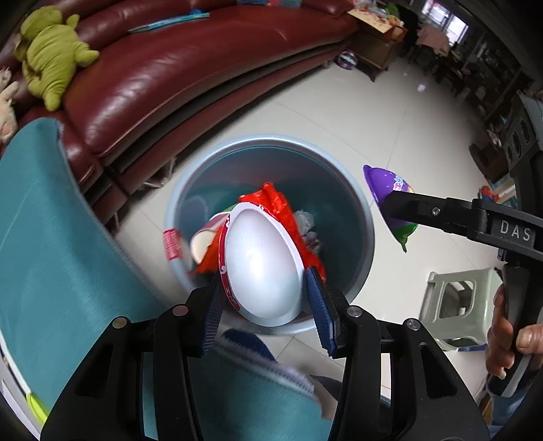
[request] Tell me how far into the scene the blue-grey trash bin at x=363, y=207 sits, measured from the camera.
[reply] I'd say 232 millimetres.
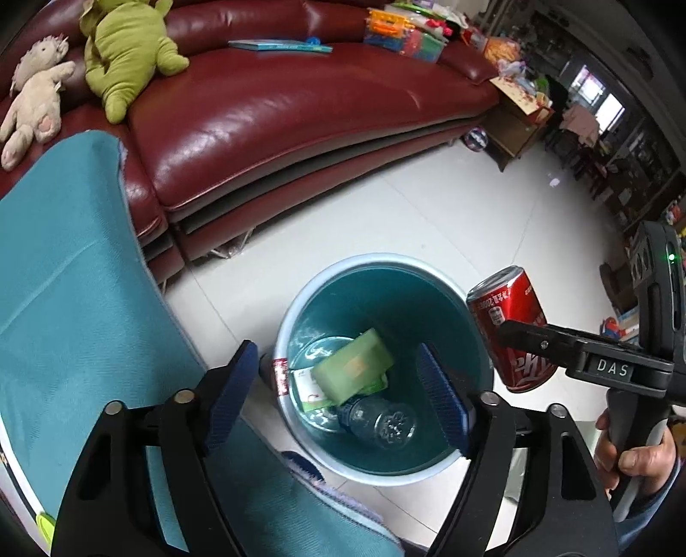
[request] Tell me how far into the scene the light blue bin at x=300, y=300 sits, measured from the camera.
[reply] I'd say 229 millimetres.
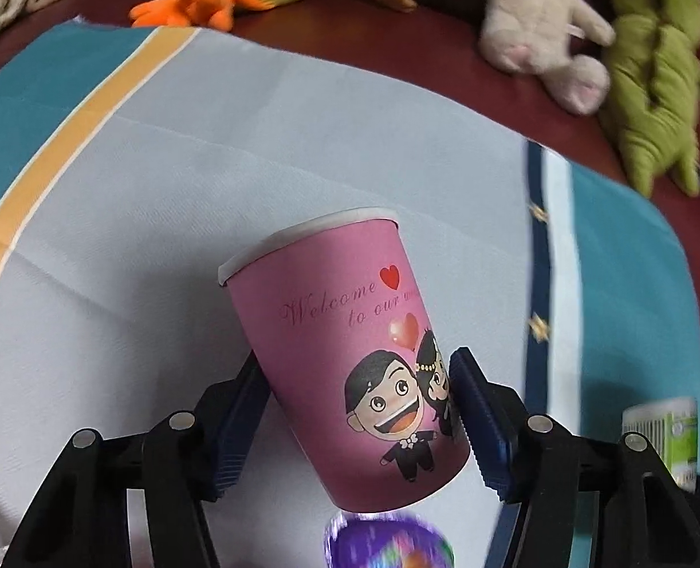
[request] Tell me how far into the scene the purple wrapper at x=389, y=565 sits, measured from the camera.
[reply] I'd say 109 millimetres.
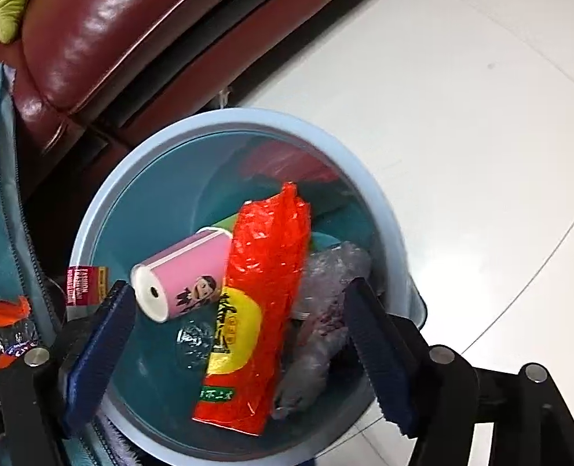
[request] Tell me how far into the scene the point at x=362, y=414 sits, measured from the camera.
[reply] I'd say 161 millimetres.
